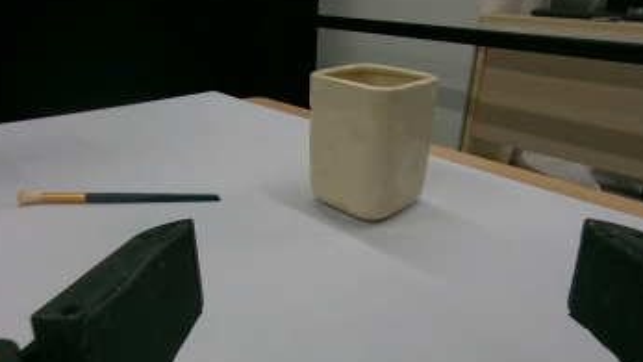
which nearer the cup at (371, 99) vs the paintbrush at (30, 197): The cup.
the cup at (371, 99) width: 9.4 cm.
